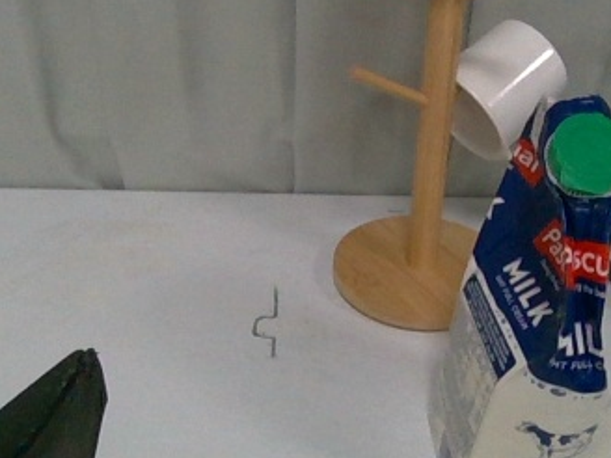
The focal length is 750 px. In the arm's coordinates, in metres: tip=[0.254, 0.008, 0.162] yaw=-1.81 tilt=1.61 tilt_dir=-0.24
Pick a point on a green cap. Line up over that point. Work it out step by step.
Green cap: pixel (589, 157)
Where the gripper would land: below the picture
Error right in the picture ≈ 0.093 m
Error up in the picture ≈ 0.176 m
Picture right, in the arm's axes = (cos(yaw), sin(yaw)) = (cos(-1.81), sin(-1.81)) = (-0.237, -0.972)
Picture up, in the arm's axes = (-sin(yaw), cos(yaw)) = (0.972, -0.237)
Move = error right × picture right + error up × picture up = 0.093 × (-0.237, -0.972) + 0.176 × (0.972, -0.237) = (0.149, -0.132) m
Goal = tip + move = (0.254, 0.008) + (0.149, -0.132) = (0.403, -0.124) m
Distance to move = √(0.149² + (-0.132)²) = 0.199 m
Already lined up (within 0.02 m)? 0.199 ≥ 0.02, so no
